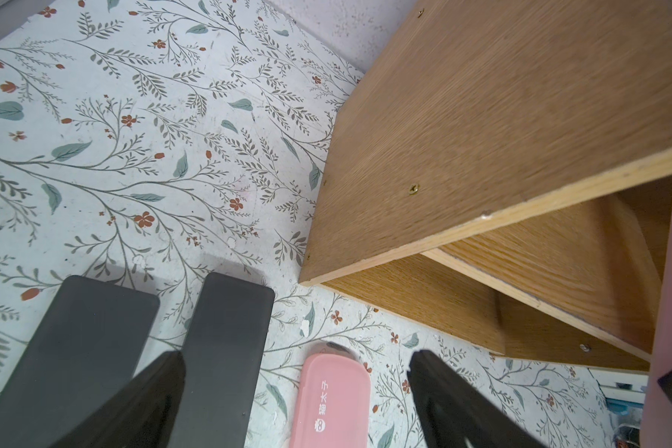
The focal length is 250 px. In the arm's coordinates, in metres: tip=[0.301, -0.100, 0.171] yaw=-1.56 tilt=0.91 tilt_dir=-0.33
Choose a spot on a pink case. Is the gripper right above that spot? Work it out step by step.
Pink case: at (334, 386)
Where the gripper would land: (240, 343)
Error right in the image: about 0.098 m
Error up in the image: about -0.040 m
Image right, in the arm's axes = (cos(yaw), sin(yaw)) = (cos(-1.56), sin(-1.56)) = (0.011, -1.000)
Image up, in the arm's axes = (-sin(yaw), cos(yaw)) = (1.000, 0.011)
Move = error right * image right + error up * image up = 0.098 * (0.011, -1.000) + (-0.040) * (1.000, 0.011) = (-0.039, -0.098) m
Goal = tip + move = (0.301, -0.100) + (-0.039, -0.098) = (0.262, -0.198) m
Distance to move = sqrt((-0.039)^2 + (-0.098)^2) = 0.105 m
Lined up (within 0.02 m)? 0.105 >= 0.02, so no
